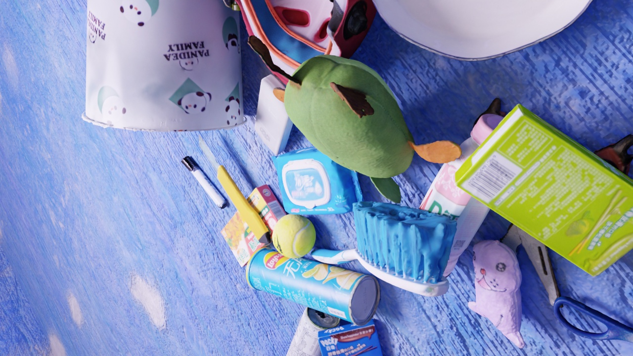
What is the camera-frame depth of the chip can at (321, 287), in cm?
68.0
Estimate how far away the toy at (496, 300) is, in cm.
48.6
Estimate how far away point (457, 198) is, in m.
0.44
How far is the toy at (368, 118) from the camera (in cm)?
46.4
